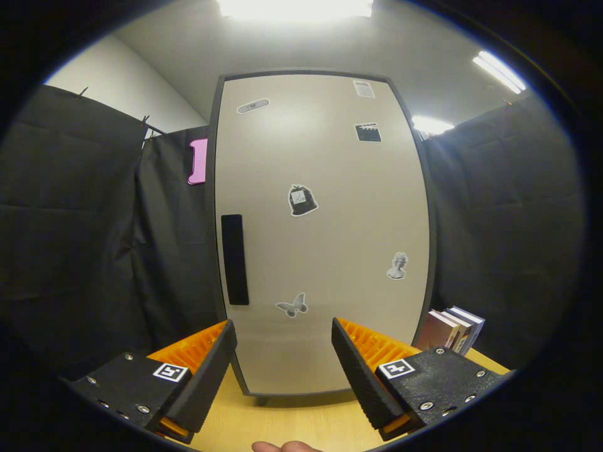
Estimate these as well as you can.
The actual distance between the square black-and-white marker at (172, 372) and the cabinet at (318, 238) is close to 26.2 cm.
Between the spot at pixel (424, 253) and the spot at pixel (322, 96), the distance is 36.1 cm.
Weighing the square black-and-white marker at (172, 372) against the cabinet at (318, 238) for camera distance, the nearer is the square black-and-white marker.
